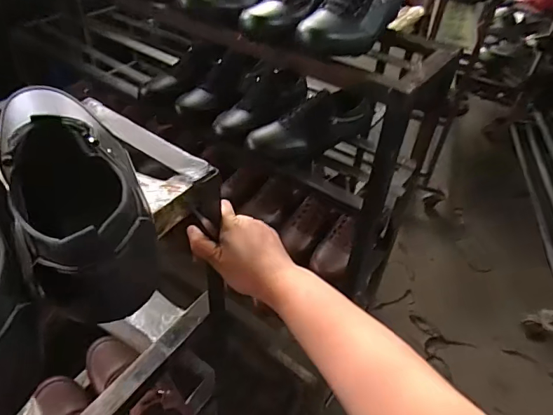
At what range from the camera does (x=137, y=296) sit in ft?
0.970

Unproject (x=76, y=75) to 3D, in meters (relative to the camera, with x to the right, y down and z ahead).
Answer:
(-0.634, -0.419, 1.327)

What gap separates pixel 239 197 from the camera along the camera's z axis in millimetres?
1010

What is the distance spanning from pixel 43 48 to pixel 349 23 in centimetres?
106.3

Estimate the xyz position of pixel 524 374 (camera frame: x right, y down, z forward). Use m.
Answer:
(0.990, 0.667, 1.669)

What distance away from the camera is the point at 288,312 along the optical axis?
394 millimetres

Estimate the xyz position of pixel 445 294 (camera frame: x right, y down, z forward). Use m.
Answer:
(0.807, 0.414, 2.000)

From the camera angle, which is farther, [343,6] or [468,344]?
[468,344]

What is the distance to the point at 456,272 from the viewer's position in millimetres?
2013

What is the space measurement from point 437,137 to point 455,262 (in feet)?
2.078

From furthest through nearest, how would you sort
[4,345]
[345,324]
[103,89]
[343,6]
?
[103,89], [343,6], [345,324], [4,345]

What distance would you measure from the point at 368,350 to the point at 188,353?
1.562 ft

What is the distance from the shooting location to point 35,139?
0.944ft

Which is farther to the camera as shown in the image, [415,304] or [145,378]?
[415,304]

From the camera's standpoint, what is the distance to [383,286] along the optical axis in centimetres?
206.5

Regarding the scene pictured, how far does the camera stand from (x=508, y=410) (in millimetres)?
1644

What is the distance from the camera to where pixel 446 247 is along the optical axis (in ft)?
6.863

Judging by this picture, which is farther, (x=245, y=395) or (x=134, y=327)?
(x=245, y=395)

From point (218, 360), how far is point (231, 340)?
0.081 meters

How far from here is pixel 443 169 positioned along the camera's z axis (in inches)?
109.08

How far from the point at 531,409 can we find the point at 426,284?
63.7 centimetres

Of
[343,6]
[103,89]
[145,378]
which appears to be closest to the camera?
[145,378]

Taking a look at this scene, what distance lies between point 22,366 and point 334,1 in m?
0.599
